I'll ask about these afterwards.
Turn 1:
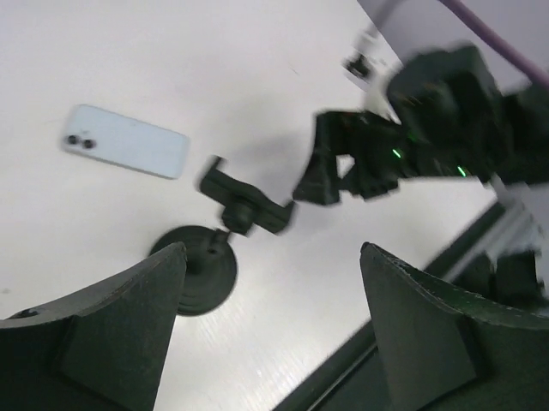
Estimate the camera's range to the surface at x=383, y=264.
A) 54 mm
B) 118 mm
B) 118 mm
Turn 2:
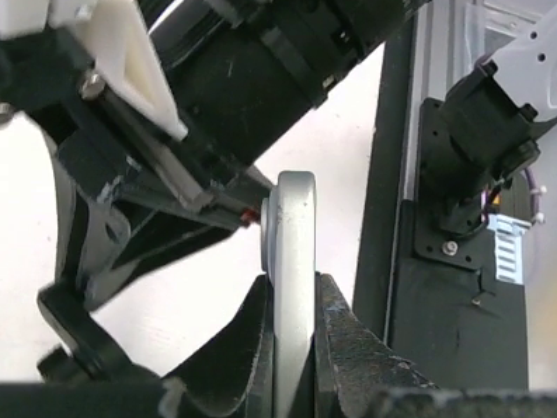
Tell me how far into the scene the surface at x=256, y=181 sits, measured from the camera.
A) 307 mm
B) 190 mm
B) 190 mm
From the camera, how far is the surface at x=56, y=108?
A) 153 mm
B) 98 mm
A) 153 mm
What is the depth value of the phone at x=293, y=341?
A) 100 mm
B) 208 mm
A) 100 mm
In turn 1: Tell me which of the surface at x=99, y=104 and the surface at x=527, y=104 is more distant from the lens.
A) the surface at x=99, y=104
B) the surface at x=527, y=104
A) the surface at x=99, y=104
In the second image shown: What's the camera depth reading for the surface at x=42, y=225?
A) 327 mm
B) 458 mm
B) 458 mm
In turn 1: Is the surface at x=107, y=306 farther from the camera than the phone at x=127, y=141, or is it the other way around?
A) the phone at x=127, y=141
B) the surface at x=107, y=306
A) the phone at x=127, y=141
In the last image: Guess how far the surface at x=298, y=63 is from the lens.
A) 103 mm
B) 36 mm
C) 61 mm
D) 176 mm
D) 176 mm
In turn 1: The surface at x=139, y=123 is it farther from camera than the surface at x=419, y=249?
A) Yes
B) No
B) No
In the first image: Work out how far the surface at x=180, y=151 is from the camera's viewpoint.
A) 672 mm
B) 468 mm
B) 468 mm
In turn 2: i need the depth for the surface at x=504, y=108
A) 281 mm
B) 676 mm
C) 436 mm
C) 436 mm
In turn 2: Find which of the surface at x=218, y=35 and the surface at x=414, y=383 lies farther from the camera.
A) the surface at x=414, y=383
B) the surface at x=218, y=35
B) the surface at x=218, y=35
